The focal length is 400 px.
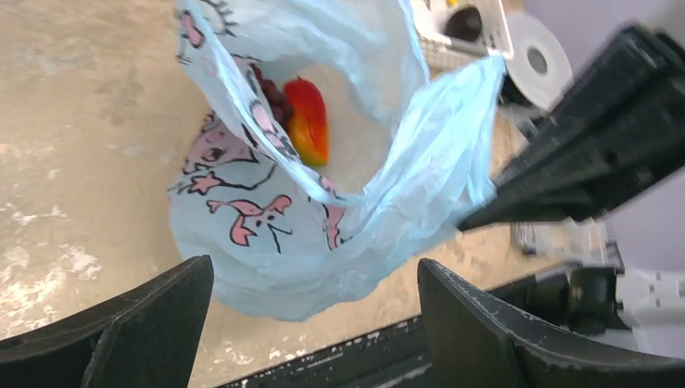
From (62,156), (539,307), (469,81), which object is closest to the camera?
(469,81)

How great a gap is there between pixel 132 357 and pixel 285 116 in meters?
0.373

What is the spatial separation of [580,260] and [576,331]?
21.4 cm

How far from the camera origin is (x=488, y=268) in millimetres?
622

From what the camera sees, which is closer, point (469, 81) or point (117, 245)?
point (469, 81)

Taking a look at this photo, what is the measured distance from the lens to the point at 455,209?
0.714ft

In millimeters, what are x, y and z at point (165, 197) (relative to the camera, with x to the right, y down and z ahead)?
(-190, 4, 421)

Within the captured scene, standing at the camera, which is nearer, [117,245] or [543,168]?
[543,168]

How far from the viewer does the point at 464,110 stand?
209 mm

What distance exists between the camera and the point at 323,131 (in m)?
0.456

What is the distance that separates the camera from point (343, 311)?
19.19 inches

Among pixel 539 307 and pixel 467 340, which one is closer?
pixel 467 340

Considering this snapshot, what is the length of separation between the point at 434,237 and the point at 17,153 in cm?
39.2

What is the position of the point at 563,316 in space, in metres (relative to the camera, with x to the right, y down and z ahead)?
(0.316, 0.175, 0.569)

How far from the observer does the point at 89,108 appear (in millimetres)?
407

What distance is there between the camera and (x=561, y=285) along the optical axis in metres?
0.594

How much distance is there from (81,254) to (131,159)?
10.6 centimetres

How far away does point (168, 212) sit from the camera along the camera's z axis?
0.419 metres

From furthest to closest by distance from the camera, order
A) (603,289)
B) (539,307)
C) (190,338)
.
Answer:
(539,307), (603,289), (190,338)

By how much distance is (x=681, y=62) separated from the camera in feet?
0.610

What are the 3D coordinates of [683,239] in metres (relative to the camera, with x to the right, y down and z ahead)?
(0.603, 0.080, 0.706)

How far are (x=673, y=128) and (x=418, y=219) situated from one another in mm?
121

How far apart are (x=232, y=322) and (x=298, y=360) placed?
3.45 inches
